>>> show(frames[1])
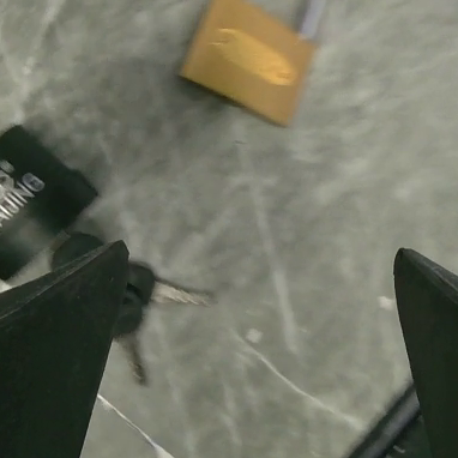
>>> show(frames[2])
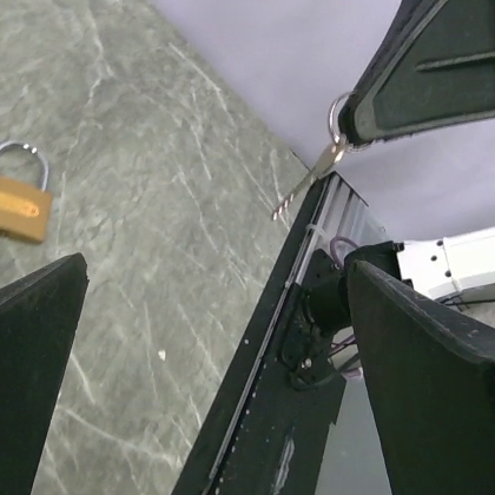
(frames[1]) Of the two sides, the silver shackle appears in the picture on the right.
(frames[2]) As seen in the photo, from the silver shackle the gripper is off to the right.
